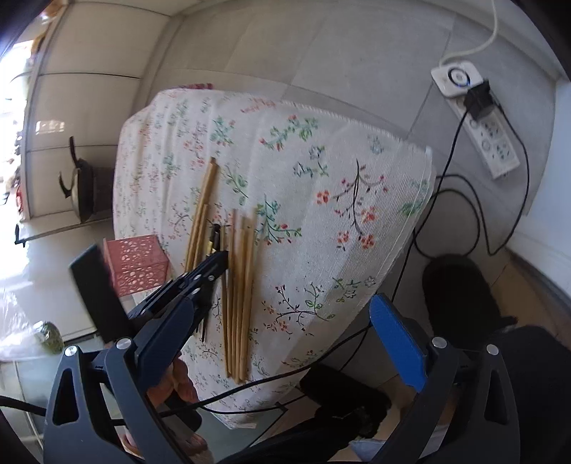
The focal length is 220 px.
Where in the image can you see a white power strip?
(478,118)

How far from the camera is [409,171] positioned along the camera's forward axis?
0.12 m

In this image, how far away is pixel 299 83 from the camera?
417 millimetres

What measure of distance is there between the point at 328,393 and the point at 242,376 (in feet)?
1.07

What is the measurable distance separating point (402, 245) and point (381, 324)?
6.4 cm

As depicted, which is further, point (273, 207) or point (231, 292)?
point (231, 292)

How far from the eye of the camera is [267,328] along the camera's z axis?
215mm

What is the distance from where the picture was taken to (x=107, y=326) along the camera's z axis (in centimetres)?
11.2

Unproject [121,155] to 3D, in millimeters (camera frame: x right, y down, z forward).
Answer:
(-416, -209, 431)

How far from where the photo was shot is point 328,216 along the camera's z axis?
0.16 m

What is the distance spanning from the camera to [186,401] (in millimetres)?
161

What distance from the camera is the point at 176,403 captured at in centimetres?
15.3

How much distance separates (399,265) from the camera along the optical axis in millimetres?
369

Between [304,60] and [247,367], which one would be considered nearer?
[247,367]

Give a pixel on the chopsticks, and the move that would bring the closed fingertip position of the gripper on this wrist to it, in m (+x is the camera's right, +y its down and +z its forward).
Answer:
(239, 286), offset (-0.046, 0.016, 0.096)

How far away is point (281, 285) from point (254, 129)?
14.5 cm

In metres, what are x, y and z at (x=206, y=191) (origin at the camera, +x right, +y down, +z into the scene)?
(-0.084, -0.050, 0.231)

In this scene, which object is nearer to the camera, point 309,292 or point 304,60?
point 309,292

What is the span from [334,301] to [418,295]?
29.5 cm
